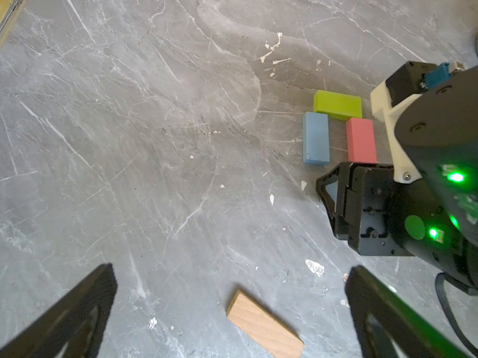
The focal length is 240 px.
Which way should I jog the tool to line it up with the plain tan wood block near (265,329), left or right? right
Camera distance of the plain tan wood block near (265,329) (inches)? 9.0
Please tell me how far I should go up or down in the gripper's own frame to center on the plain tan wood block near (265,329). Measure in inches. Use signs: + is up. -6.5
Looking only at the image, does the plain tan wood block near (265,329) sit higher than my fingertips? no
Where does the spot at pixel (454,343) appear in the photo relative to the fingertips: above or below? below
